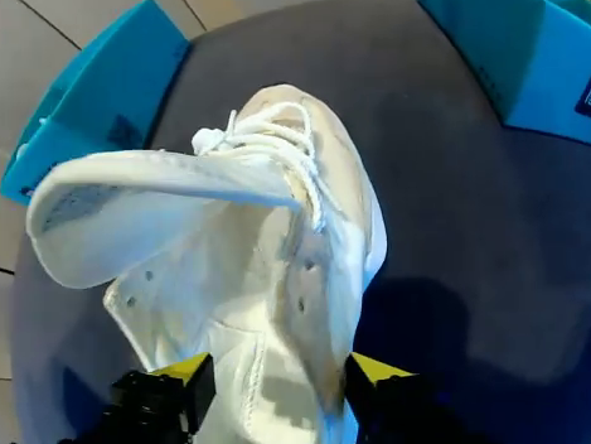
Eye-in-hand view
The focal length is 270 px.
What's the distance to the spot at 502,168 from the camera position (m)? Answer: about 0.17 metres
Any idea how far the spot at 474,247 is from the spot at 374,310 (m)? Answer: about 0.09 metres
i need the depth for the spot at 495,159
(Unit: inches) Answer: about 7 inches
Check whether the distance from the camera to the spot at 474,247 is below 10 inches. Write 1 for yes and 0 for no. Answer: 1
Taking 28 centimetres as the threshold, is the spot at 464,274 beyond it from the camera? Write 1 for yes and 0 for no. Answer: 0
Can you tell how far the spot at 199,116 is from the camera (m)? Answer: about 0.29 metres
